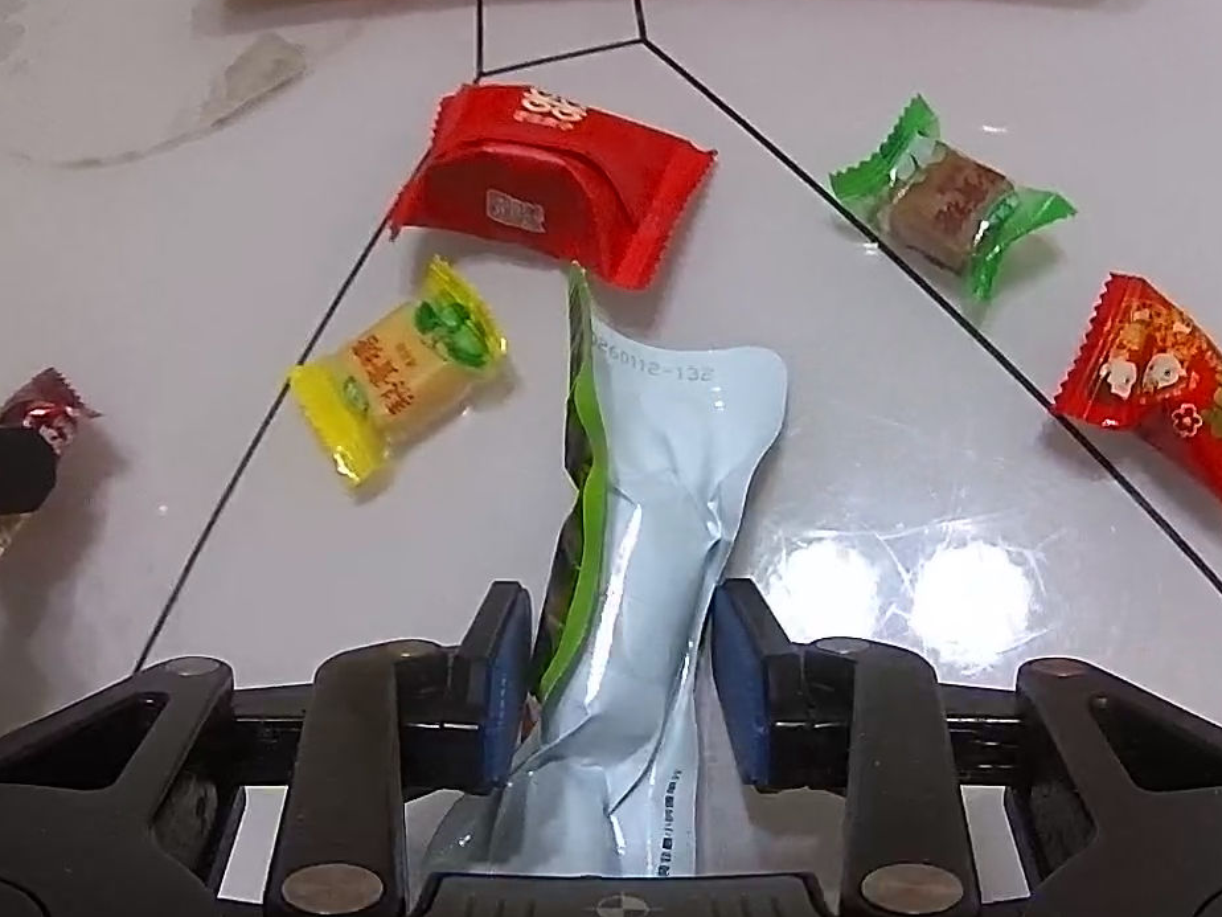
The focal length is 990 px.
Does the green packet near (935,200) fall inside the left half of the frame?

No.

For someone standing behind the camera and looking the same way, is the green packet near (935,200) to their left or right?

Right.

